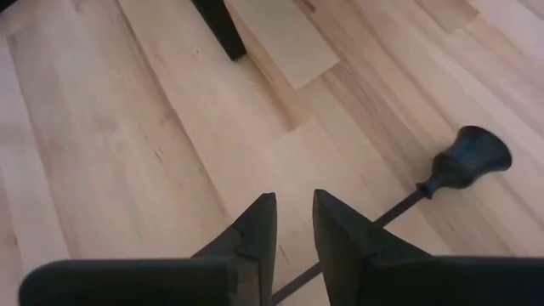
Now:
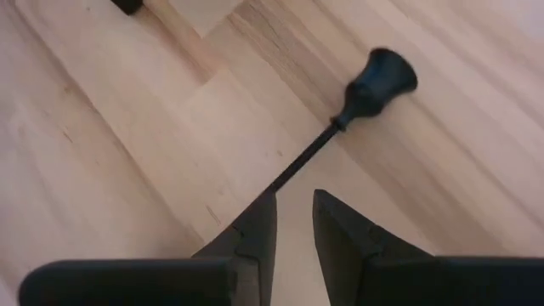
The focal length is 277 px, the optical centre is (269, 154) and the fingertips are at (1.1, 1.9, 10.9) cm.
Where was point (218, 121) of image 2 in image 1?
[301, 167]
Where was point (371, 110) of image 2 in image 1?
[462, 181]
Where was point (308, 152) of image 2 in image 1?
[388, 212]
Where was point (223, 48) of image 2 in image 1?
[314, 102]
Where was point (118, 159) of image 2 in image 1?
[201, 185]
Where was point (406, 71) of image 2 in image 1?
[501, 150]
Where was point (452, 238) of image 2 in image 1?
out of view
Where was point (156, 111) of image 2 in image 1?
[243, 148]
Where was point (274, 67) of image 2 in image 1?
[361, 127]
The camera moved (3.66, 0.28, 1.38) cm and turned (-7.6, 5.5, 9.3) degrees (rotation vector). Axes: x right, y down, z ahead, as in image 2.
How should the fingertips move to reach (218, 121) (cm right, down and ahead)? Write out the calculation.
Same point in image 1: (301, 167)
Lens distortion: small
Without the rotation = (301, 167) rotated by (7.6, -5.5, -9.3) degrees = (273, 127)
Shift in x = 273 - 218 = 55 px
Pixels from centre = 273 - 269 = 4 px
Depth = (focal length * move right - pixels from centre * move ahead) / shift = (277 * 3.66 - 4 * 1.38) / 55 = (1013.82 - 5.52) / 55 = 1008.3 / 55 = 18.3 cm
Right of the camera = (x - centre x) * depth / focal length = (218 - 269) * 18.3 / 277 = -3.4 cm
Down from the camera = (y - centre y) * depth / focal length = (121 - 154) * 18.3 / 277 = -2.2 cm
Offset = (right, down, depth) - fingertips = (-3.4, -2.2, 18.3) - (1.1, 1.9, 10.9) = (-4.5, -4.1, 7.4) cm
Between the fingers? no
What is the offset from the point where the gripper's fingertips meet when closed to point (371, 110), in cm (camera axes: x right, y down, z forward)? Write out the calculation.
Same point in image 1: (462, 181)
Lens distortion: small
Without the rotation = (462, 181) rotated by (7.6, -5.5, -9.3) degrees = (424, 116)
Shift in x = 424 - 371 = 53 px
Pixels from centre = 424 - 269 = 155 px
Depth = (focal length * move right - pixels from centre * move ahead) / shift = (277 * 3.66 - 155 * 1.38) / 53 = (1013.82 - 213.9) / 53 = 799.92 / 53 = 15.1 cm
Right of the camera = (x - centre x) * depth / focal length = (371 - 269) * 15.1 / 277 = 5.6 cm
Down from the camera = (y - centre y) * depth / focal length = (110 - 154) * 15.1 / 277 = -2.4 cm
Offset = (right, down, depth) - fingertips = (5.6, -2.4, 15.1) - (1.1, 1.9, 10.9) = (4.5, -4.3, 4.2) cm
Between the fingers? no
